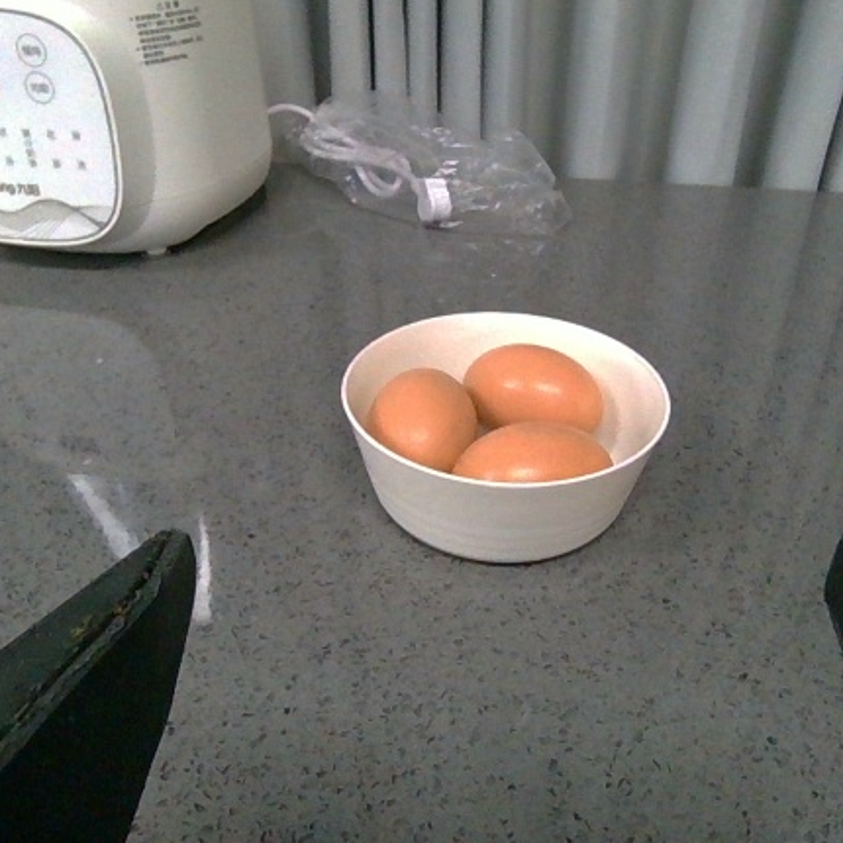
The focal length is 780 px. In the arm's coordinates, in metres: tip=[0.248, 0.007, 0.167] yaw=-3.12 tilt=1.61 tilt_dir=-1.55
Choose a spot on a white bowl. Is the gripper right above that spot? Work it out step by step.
White bowl: at (502, 491)
Where the gripper would land: below the picture
Error right in the picture ≈ 0.012 m
Error up in the picture ≈ 0.119 m
Picture right, in the arm's axes = (cos(yaw), sin(yaw)) = (cos(-3.12), sin(-3.12)) = (-1.000, -0.022)
Picture up, in the arm's axes = (-sin(yaw), cos(yaw)) = (0.022, -1.000)
Move = error right × picture right + error up × picture up = 0.012 × (-1.000, -0.022) + 0.119 × (0.022, -1.000) = (-0.009, -0.119) m
Goal = tip + move = (0.248, 0.007) + (-0.009, -0.119) = (0.239, -0.112) m
Length of the move = √((-0.009)² + (-0.119)²) = 0.119 m
Lined up (within 0.02 m)? 0.119 ≥ 0.02, so no
